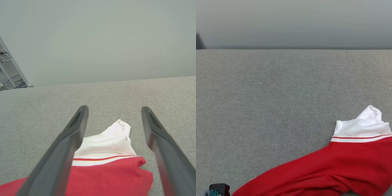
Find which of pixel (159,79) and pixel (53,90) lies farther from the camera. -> Pixel (53,90).
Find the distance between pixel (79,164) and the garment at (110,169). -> 5 centimetres.
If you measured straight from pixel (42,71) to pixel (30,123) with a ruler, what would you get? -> 52 centimetres.
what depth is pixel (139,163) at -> 19 centimetres.
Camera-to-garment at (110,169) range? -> 19 centimetres.
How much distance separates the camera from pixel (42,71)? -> 82 centimetres.
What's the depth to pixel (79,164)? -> 22 centimetres.
